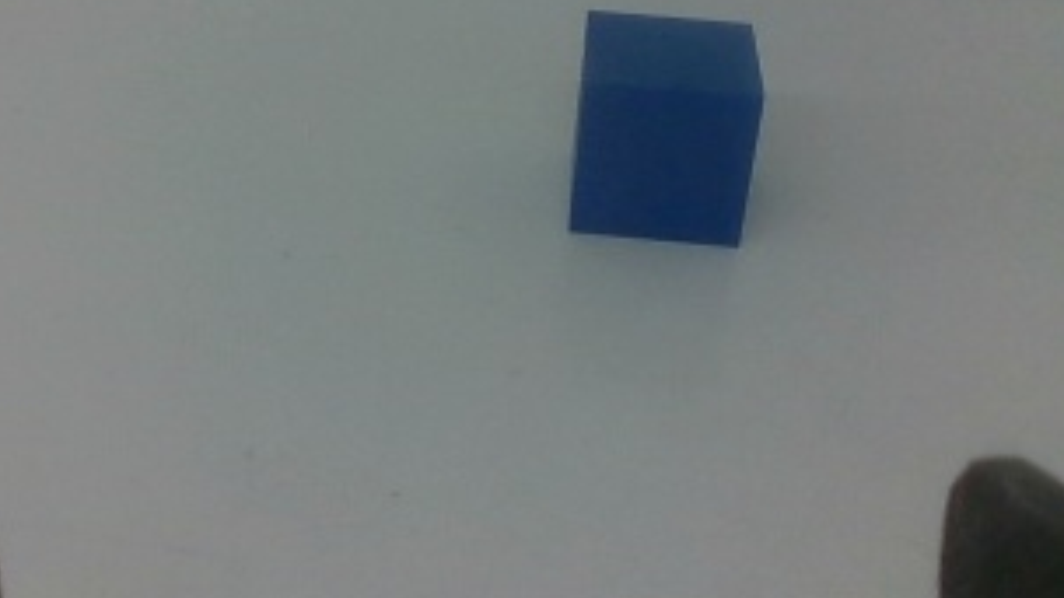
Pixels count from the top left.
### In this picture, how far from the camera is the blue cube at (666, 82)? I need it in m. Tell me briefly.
Measured from the camera, the blue cube at (666, 82) is 0.44 m away.

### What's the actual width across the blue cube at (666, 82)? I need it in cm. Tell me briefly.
For the blue cube at (666, 82), the width is 5 cm.

